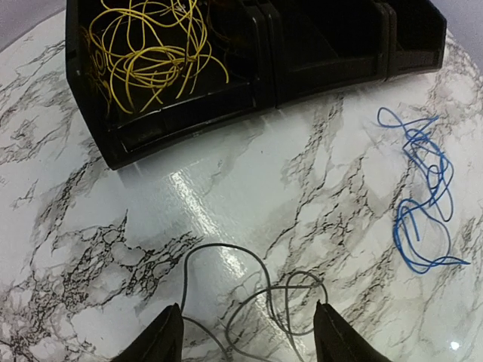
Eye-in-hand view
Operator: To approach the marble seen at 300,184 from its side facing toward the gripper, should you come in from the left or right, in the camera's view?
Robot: left
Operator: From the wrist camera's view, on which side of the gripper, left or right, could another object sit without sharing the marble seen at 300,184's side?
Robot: left
